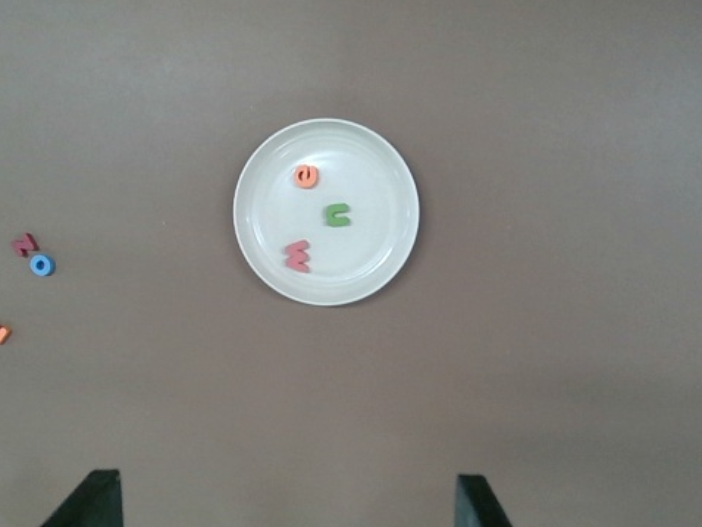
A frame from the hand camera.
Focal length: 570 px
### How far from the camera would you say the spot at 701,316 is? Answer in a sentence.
The z-distance from the camera to the spot at 701,316 is 0.623 m.

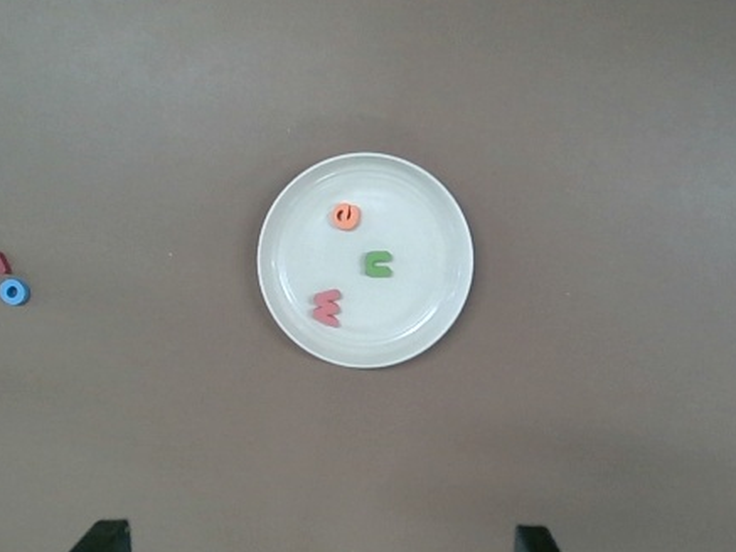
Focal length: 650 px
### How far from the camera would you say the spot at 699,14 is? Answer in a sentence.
The z-distance from the camera to the spot at 699,14 is 0.598 m.

